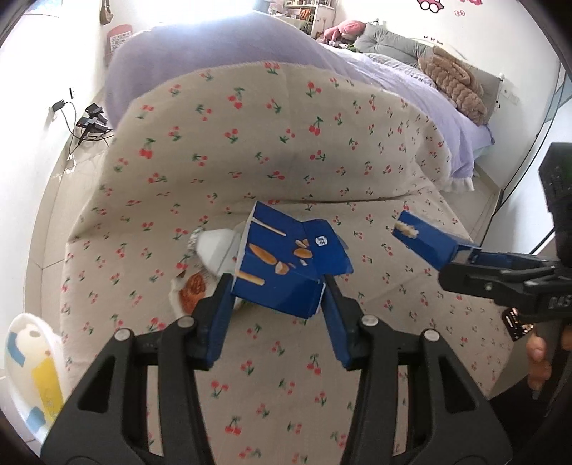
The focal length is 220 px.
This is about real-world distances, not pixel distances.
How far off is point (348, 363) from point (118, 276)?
214 millimetres

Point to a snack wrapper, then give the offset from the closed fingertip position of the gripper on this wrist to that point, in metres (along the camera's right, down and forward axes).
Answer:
[191, 292], offset (-0.073, 0.023, 0.043)

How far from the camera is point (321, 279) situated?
11.8 centimetres

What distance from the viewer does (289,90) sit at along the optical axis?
0.166 m

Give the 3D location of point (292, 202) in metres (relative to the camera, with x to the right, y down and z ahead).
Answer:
(0.018, -0.026, 0.253)

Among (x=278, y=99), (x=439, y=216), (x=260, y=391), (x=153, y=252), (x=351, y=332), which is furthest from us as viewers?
(x=439, y=216)

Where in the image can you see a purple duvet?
[222, 54]

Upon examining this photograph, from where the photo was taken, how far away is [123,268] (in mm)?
180

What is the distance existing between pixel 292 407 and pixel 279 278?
12.0 cm

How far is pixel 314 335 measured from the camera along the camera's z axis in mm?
173

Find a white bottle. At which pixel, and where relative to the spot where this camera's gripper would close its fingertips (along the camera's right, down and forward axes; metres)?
[216,249], offset (-0.047, -0.015, 0.039)

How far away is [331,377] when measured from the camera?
0.150 meters

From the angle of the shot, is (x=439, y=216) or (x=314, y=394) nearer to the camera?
(x=314, y=394)

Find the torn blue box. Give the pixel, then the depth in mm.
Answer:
(286, 265), 120 mm

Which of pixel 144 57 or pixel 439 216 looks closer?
pixel 144 57

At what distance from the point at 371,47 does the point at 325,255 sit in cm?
227.4

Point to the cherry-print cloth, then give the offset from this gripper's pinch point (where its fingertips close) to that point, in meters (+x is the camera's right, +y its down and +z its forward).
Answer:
(250,161), offset (-0.023, -0.090, 0.057)

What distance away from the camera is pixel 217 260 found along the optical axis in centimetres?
16.7

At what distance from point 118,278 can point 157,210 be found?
8.6 cm

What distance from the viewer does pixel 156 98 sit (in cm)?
14.8

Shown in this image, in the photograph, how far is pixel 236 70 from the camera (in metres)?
0.150

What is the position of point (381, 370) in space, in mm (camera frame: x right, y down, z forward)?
(32, 44, 50)
